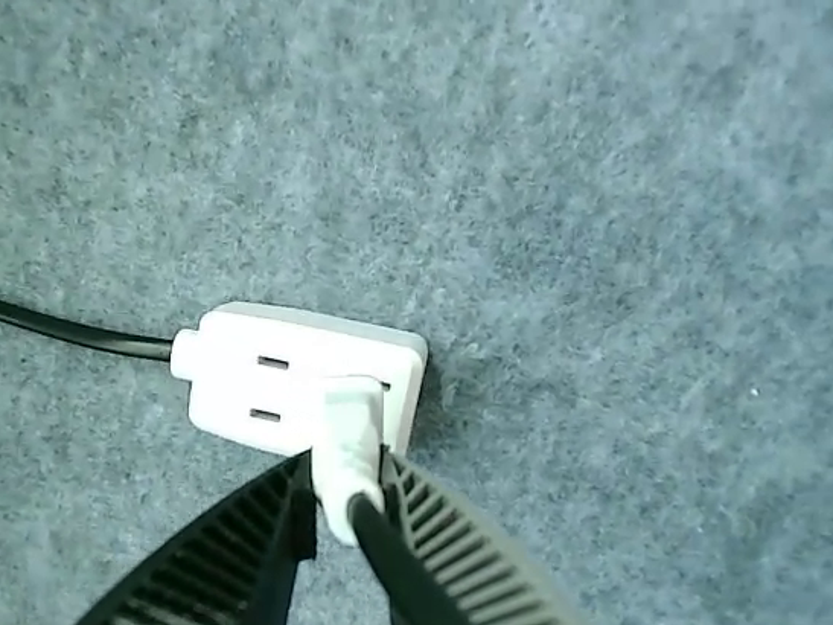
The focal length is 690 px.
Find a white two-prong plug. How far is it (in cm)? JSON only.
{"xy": [344, 436], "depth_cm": 12.7}
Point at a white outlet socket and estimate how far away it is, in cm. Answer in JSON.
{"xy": [273, 380], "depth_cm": 15.0}
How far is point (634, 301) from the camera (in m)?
0.147
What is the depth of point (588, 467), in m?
0.159
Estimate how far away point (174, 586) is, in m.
0.092
